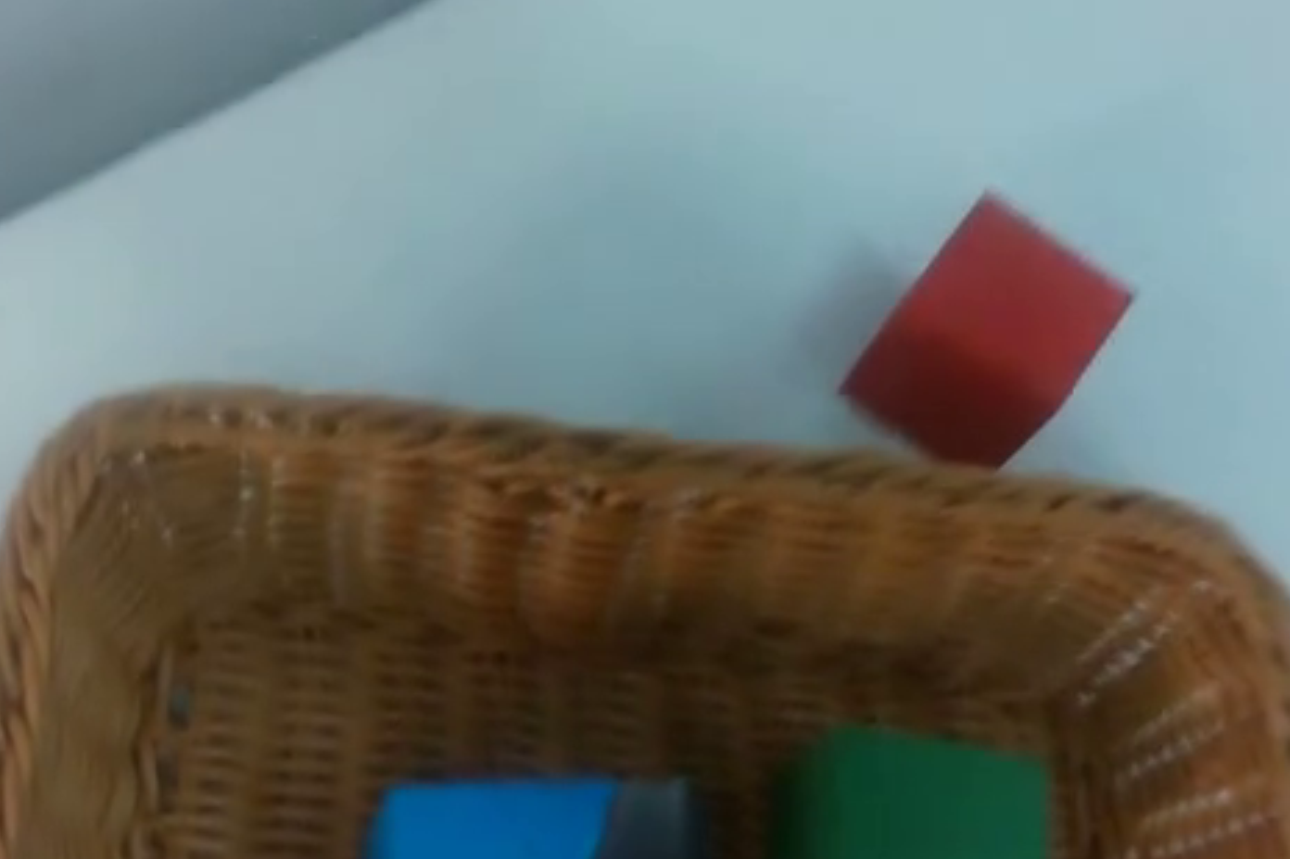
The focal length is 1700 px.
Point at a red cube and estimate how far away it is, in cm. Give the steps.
Position in the image: (982, 351)
Endpoints: (916, 443), (1057, 243)
Size in the image = sqrt((1057 - 916)**2 + (443 - 243)**2) = 245 px
True size ~ 6.6 cm
Depth = focal length * true size / size in the image = 1700 * 6.6 / 245 = 45.8 cm
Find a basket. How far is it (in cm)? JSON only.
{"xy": [265, 604], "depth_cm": 40.4}
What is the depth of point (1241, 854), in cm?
38.9
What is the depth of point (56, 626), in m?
0.343
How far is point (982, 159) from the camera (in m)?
0.535
